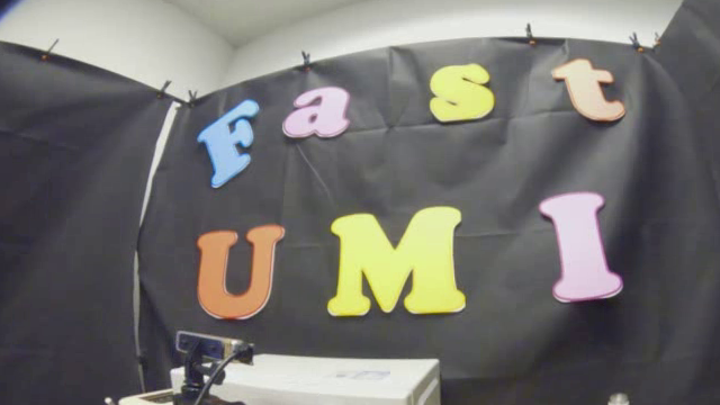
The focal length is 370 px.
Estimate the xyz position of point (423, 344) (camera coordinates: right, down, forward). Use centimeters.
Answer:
(14.3, 36.7, 75.6)

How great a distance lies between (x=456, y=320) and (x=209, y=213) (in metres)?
0.822

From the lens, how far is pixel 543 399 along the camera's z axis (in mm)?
601

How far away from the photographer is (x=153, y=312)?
1016 millimetres

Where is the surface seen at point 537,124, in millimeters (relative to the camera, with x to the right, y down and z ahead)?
(467, -270, 896)

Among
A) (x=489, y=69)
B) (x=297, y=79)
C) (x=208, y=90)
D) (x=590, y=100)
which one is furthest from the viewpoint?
(x=208, y=90)

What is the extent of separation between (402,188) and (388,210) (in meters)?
0.078

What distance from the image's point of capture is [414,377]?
469mm

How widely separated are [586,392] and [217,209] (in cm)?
116.3

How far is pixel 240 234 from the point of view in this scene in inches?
40.16

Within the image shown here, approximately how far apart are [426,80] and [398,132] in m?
0.243

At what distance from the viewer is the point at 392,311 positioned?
2.687 ft

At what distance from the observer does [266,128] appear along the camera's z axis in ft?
3.794

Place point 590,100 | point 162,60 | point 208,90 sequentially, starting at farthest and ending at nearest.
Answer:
1. point 208,90
2. point 162,60
3. point 590,100

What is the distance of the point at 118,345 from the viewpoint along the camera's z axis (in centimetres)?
89.8

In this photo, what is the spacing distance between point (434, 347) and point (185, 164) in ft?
3.595

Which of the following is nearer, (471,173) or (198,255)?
(471,173)

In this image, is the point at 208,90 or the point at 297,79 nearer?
the point at 297,79

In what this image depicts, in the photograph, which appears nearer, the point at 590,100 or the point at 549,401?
the point at 549,401

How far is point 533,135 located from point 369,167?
0.458 meters

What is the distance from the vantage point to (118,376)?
0.852 metres

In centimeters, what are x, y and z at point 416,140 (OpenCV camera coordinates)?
(15.3, -20.4, 100.1)

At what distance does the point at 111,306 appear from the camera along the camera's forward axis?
927mm
